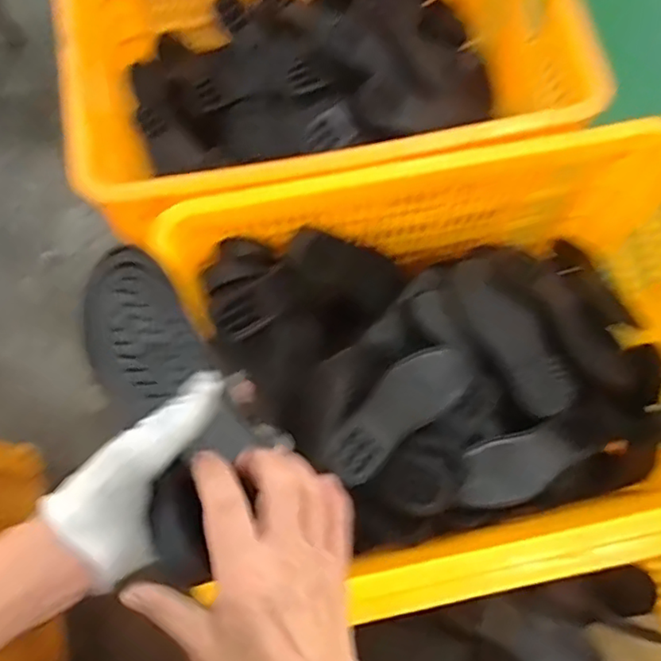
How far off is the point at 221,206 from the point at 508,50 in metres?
0.525

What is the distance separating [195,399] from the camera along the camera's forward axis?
332 millimetres

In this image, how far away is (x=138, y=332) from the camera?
0.385 m

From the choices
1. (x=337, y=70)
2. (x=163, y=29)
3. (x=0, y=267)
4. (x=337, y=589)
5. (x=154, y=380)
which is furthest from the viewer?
(x=0, y=267)

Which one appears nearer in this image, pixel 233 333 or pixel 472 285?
pixel 233 333

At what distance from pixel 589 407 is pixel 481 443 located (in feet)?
0.500

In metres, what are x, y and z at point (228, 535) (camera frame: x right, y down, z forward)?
(-0.053, 0.107, 0.315)

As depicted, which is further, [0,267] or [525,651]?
[0,267]

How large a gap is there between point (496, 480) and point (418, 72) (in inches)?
22.33

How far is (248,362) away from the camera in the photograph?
770 millimetres

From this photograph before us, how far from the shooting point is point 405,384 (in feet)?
2.421

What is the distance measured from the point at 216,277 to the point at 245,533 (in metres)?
0.424

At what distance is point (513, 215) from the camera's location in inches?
32.28

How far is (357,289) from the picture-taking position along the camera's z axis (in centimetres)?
80.6

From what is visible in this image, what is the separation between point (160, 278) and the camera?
1.363 feet

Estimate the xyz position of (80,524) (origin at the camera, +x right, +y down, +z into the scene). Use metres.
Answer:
(-0.132, 0.102, 0.318)

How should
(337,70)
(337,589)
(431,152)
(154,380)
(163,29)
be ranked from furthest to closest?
(163,29)
(337,70)
(431,152)
(154,380)
(337,589)

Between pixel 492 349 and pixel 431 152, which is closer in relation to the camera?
pixel 431 152

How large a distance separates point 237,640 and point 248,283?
1.522 ft

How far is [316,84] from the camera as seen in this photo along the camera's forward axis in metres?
0.874

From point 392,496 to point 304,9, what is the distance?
728 mm

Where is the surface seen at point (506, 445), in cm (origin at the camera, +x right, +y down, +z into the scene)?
(22.2, 14.5, 76.1)

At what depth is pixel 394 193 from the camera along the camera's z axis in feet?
2.326
